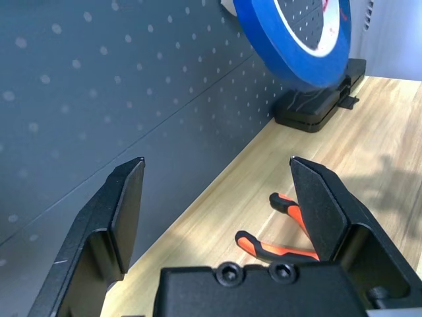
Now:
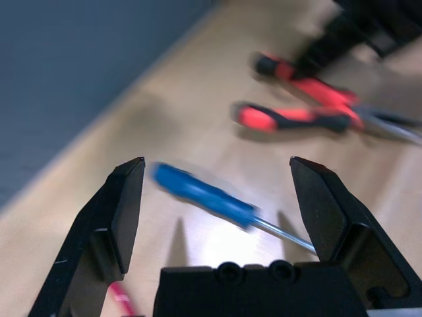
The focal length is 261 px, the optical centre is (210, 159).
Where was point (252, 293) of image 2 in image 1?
on the gripper
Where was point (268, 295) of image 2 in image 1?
on the gripper
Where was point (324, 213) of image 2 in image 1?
on the gripper
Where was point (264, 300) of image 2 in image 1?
on the gripper
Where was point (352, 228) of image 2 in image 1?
on the gripper
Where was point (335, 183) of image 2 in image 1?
on the gripper
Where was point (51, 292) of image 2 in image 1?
on the gripper
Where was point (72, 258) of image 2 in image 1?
on the gripper
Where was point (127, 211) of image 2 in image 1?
on the gripper
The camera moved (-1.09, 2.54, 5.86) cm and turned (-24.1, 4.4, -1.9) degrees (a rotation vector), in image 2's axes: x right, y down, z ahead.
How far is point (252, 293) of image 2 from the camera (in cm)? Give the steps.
Same point in image 1: it moves with the camera, so can't triangulate
Estimated depth ≈ 5.7 cm
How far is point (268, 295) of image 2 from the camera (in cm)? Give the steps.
Same point in image 1: it moves with the camera, so can't triangulate
Estimated depth ≈ 5.7 cm
